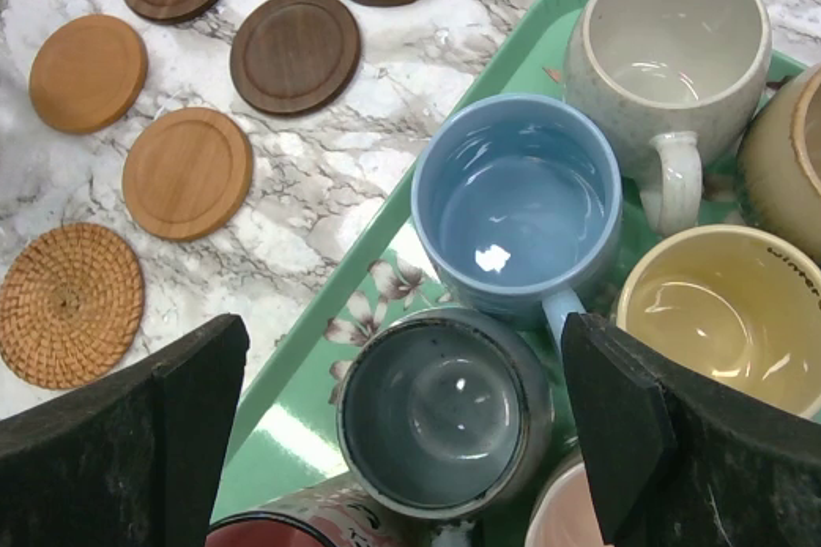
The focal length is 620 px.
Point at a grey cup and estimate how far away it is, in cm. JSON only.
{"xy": [445, 412], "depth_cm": 32.9}
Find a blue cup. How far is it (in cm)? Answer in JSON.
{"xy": [516, 207], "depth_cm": 34.9}
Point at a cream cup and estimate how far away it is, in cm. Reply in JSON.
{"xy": [665, 41], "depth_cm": 32.3}
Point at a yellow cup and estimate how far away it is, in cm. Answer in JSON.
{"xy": [728, 317], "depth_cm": 31.1}
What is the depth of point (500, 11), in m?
0.39
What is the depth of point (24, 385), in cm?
39.3
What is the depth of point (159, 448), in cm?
10.0
